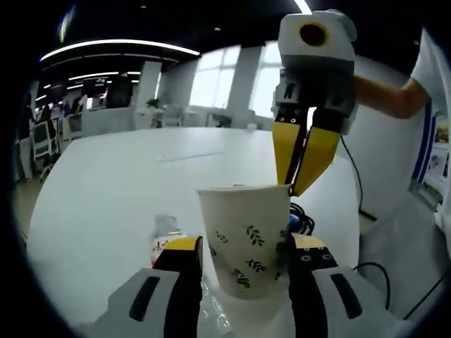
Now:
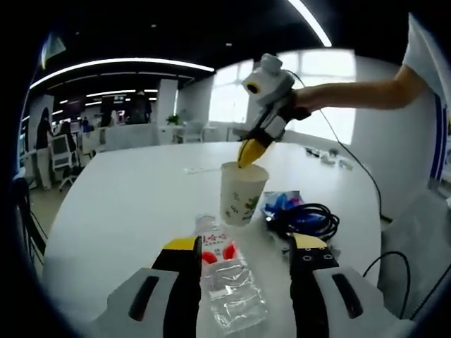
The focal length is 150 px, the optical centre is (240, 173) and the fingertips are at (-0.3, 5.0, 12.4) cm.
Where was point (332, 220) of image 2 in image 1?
[306, 221]
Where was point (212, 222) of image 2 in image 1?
[172, 222]
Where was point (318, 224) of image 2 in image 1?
[293, 226]
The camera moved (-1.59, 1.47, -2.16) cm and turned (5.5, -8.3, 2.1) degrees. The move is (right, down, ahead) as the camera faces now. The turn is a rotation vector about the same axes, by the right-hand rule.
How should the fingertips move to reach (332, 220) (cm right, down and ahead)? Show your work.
Same point in image 1: (306, 221)
Lens distortion: too large to triangulate
Depth by eye ≈ 21.4 cm
Right of the camera ≈ 15.8 cm
Down from the camera ≈ 7.9 cm
Offset = (right, down, depth) − fingertips = (15.8, 7.9, 21.4) − (-0.3, 5.0, 12.4) = (16.1, 2.9, 9.0) cm
Would closing now pinch that exact spot? no
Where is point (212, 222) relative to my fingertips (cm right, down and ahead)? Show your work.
Same point in image 1: (172, 222)
Lens distortion: too large to triangulate
Depth by eye ≈ 19.9 cm
Right of the camera ≈ -3.9 cm
Down from the camera ≈ 6.7 cm
Offset = (right, down, depth) − fingertips = (-3.9, 6.7, 19.9) − (-0.3, 5.0, 12.4) = (-3.6, 1.7, 7.5) cm
Would closing now pinch that exact spot? no
